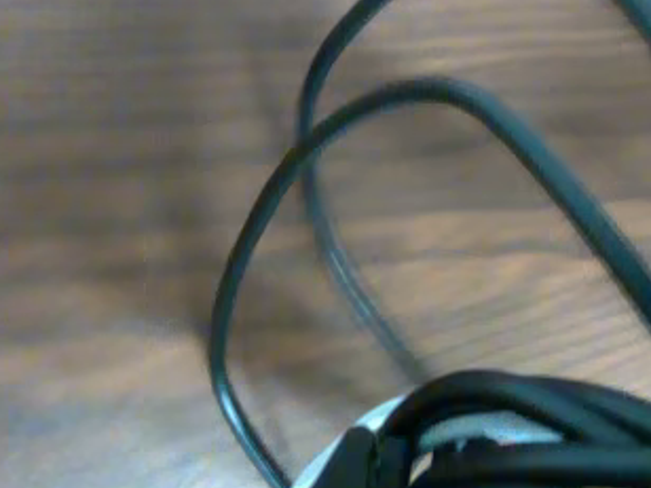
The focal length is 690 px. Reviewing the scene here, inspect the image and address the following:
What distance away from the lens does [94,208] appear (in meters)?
0.185

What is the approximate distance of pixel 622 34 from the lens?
0.248m

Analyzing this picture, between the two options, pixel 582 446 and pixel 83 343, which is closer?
pixel 582 446

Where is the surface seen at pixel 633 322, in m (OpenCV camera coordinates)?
(0.108, 0.028, 0.230)

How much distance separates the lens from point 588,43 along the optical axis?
0.795 ft

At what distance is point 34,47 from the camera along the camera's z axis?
0.187 meters

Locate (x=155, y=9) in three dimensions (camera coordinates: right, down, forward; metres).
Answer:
(-0.047, -0.066, 0.198)

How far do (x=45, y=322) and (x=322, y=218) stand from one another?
0.076 metres

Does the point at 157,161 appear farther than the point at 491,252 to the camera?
No

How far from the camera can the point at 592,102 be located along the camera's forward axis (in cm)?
23.9

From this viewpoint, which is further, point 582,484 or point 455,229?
point 455,229

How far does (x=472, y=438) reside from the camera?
0.088 metres

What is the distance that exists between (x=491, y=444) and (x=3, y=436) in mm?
131

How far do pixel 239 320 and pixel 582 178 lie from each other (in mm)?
128

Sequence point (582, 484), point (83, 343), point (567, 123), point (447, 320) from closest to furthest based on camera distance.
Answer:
point (582, 484) → point (83, 343) → point (447, 320) → point (567, 123)

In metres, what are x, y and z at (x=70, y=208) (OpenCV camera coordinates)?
(-0.064, -0.009, 0.184)

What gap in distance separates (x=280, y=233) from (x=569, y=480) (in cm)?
13.6

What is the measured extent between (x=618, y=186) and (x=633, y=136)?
2.2 cm

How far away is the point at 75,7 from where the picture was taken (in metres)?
0.191

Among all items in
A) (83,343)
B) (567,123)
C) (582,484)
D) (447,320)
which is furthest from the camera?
(567,123)

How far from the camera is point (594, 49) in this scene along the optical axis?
243 mm

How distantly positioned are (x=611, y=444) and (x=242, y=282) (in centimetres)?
13.2

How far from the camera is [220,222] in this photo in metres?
0.194
